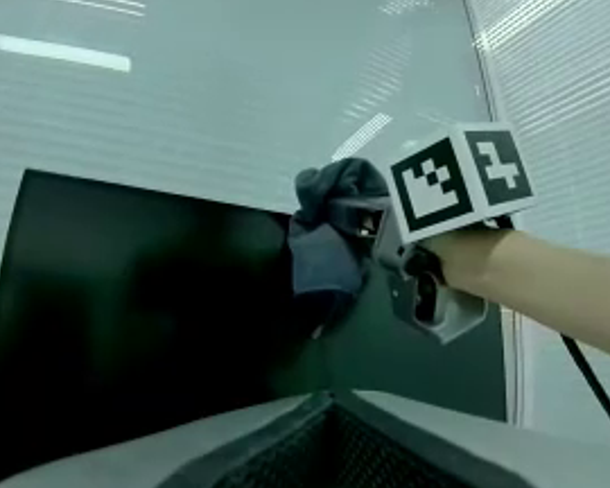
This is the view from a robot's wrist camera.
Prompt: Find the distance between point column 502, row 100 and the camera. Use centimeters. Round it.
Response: 86 cm from the camera.

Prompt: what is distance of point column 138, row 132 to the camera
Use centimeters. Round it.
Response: Close to 49 cm.

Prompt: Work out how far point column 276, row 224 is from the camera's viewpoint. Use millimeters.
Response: Depth: 355 mm.

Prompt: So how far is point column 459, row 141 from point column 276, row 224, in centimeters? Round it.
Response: ~21 cm

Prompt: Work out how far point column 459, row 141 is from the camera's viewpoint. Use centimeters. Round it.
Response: Roughly 19 cm from the viewpoint.

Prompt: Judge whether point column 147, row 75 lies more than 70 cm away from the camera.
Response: No.

